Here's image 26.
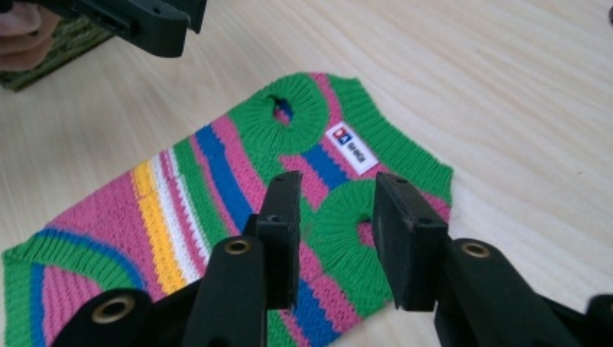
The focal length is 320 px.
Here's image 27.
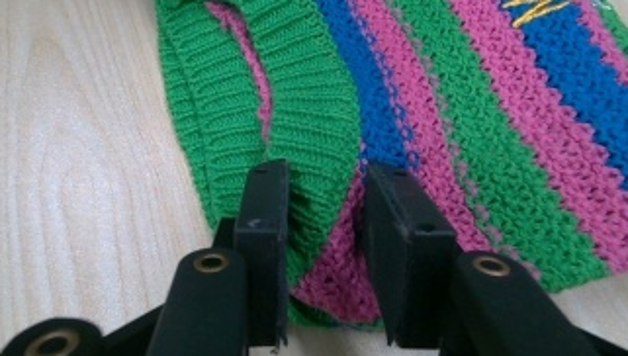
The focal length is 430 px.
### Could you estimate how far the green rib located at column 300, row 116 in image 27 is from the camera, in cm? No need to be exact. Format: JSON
{"value_cm": 10}

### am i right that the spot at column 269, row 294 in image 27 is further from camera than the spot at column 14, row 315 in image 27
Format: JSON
{"value": false}

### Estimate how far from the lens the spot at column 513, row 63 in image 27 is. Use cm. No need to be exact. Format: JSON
{"value_cm": 12}

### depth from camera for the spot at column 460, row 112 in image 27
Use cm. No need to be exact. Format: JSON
{"value_cm": 12}

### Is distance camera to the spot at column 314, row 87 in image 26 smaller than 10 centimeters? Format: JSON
{"value": false}

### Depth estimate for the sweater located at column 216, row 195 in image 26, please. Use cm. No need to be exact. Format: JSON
{"value_cm": 20}

